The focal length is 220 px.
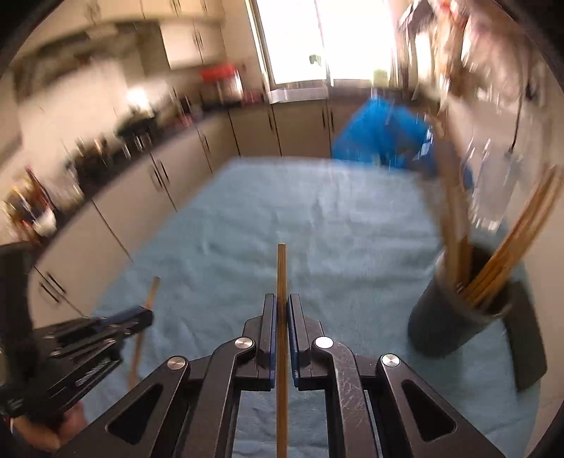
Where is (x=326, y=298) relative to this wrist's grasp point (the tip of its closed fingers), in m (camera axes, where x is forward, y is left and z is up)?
(0.109, -0.054, -0.026)

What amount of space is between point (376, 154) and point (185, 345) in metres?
0.72

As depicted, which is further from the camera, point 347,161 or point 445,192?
point 347,161

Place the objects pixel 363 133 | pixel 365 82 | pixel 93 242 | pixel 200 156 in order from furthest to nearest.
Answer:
pixel 365 82, pixel 200 156, pixel 93 242, pixel 363 133

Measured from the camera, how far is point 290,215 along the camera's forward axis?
0.36m

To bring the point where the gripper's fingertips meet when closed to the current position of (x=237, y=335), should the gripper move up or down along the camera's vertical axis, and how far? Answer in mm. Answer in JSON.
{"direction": "down", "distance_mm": 64}

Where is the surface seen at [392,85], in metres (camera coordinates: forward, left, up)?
(1.214, -0.920, 1.279)

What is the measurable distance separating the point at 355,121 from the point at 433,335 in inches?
24.88

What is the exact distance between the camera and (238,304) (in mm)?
250

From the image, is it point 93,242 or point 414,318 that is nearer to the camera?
point 414,318

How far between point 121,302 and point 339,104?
139.2 cm

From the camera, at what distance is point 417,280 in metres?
0.23

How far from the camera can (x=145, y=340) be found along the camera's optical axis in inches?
8.81

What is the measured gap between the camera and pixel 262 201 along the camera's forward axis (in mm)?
403

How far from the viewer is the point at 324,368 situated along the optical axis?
6.7 cm

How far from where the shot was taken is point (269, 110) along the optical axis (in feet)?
4.15

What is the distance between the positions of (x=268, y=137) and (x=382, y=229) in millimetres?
1365

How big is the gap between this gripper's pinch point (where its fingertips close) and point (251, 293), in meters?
0.14

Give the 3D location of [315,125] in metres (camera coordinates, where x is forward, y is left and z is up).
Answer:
(1.236, -0.242, 0.763)

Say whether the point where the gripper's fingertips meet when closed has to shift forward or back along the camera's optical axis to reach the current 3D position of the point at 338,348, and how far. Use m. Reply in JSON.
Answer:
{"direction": "back", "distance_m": 0.057}

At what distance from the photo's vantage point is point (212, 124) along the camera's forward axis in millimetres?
1252

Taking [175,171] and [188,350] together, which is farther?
[175,171]

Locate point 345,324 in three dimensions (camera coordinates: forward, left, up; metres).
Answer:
(0.211, -0.072, -0.085)

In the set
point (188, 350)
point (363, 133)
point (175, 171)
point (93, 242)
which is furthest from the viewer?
point (175, 171)

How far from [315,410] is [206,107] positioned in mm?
1804

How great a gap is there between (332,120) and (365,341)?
1336 millimetres

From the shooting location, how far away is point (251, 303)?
0.818 ft
